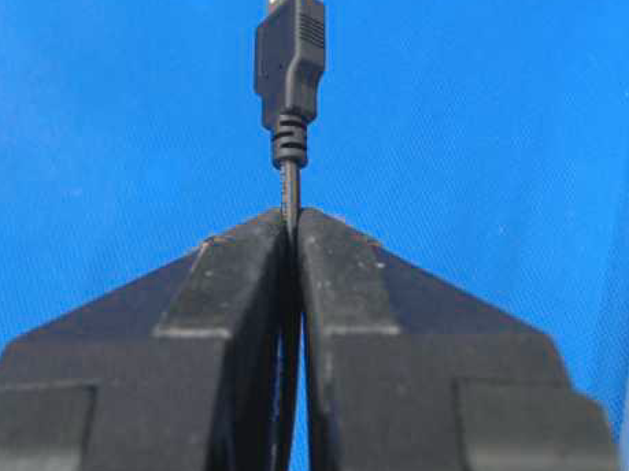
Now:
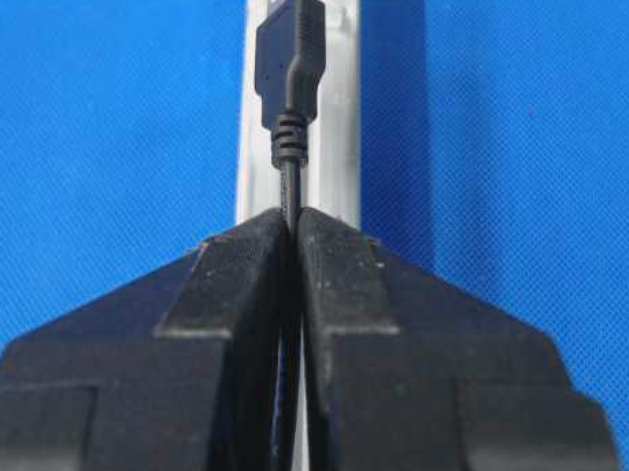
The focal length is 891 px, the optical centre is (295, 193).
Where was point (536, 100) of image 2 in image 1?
out of view
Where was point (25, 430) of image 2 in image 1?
on the gripper
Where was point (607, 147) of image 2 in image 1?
out of view
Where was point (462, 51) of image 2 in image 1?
out of view
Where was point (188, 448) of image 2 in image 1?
on the gripper
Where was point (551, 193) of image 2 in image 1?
out of view
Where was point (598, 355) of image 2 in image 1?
out of view
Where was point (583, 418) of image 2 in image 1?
on the gripper
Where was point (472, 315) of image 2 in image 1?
on the gripper
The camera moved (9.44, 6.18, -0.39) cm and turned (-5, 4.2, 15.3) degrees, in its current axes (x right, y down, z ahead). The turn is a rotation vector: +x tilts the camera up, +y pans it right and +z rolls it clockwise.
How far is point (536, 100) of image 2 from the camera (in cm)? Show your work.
Same point in image 1: out of view, so can't triangulate
Estimated depth ~ 25.7 cm
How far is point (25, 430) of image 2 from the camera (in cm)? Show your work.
Same point in image 1: it moves with the camera, so can't triangulate
Estimated depth ~ 6.7 cm
